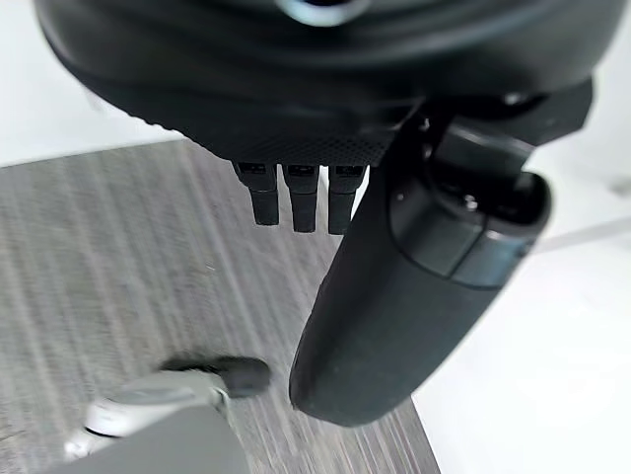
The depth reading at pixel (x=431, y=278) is 51 mm.
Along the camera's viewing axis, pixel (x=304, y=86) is 47 mm out.
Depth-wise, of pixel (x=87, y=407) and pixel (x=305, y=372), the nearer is pixel (x=305, y=372).
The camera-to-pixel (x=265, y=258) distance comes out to 615 mm.
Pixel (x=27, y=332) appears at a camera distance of 470 mm.
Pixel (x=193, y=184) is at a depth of 601 mm.
